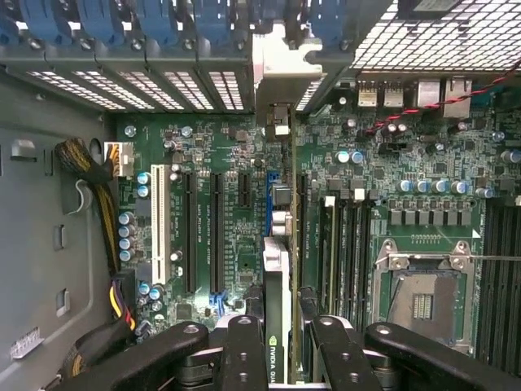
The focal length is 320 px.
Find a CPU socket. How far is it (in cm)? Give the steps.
Pixel: (424, 297)
Endpoints: (372, 294), (474, 297)
Size in the image = √((474 − 372)² + (297 − 294)²) = 102 px
Real size ≈ 7.9 cm
Distance = focal length × real size / size in the image = 320 × 7.9 / 102 = 24.8 cm
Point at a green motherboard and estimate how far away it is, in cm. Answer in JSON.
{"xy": [220, 147], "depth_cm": 23.8}
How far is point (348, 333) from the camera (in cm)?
10.4
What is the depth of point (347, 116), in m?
0.23
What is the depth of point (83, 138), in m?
0.20
